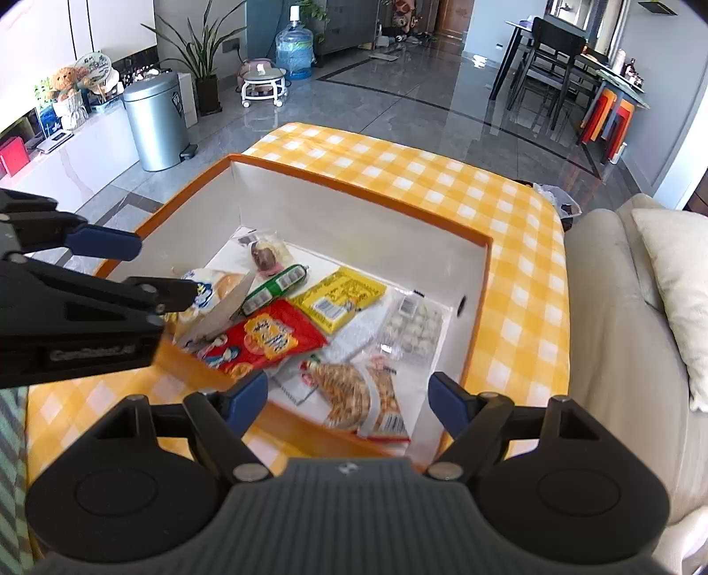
how far away is the checked cloth at (443, 177) from the camera in this shot
Round it.
Approx. 52 cm.
Depth of the surface at (373, 80) from the viewer? Round it.
Approx. 203 cm.
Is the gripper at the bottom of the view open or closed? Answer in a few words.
It is open
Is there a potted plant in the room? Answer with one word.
Yes
Which is nearer to the camera, would you say: the surface at (563, 353) or the surface at (610, 361)?
The surface at (563, 353).
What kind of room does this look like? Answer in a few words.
A home living room
From the camera, how far is the surface at (565, 115)? Round it.
Approx. 234 cm.
